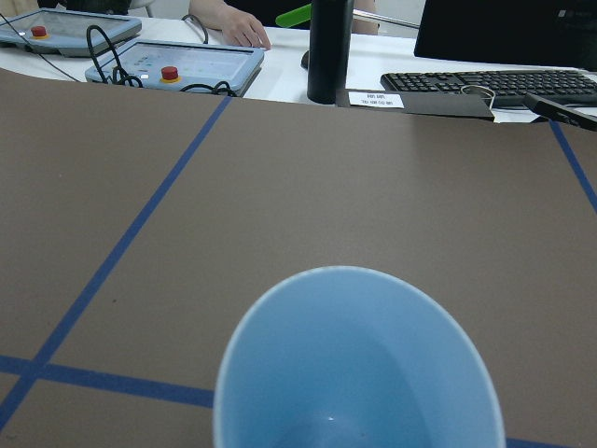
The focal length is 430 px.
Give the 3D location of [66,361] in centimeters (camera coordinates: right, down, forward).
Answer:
(-13.9, 8.3, 25.7)

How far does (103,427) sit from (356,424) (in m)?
0.135

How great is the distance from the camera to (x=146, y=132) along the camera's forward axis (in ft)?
1.553

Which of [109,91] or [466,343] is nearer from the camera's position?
[466,343]

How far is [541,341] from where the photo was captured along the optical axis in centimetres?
28.0

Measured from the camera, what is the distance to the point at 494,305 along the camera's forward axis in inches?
11.90

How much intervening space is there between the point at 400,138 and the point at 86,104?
0.376 m

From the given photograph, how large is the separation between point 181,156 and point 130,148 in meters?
0.056

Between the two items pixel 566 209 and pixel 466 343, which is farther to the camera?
pixel 566 209

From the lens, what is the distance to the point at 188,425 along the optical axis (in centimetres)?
23.1

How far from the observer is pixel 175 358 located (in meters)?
0.261

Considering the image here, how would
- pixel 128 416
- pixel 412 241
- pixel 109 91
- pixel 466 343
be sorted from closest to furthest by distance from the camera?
pixel 466 343, pixel 128 416, pixel 412 241, pixel 109 91

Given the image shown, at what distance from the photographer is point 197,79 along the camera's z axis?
76.7cm

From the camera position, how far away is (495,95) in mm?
774

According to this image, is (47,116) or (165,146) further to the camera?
(47,116)

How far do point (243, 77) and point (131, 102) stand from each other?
30.9cm

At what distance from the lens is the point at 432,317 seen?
16.2 cm

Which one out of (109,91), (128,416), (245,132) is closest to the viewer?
(128,416)

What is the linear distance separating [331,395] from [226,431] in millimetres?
73

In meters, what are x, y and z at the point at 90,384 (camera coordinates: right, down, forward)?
(-0.119, 0.093, 0.246)

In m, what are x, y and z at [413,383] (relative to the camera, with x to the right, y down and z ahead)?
(0.046, 0.065, 0.174)

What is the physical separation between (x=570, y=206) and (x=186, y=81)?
62.0cm

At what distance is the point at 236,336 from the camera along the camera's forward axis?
15.1cm
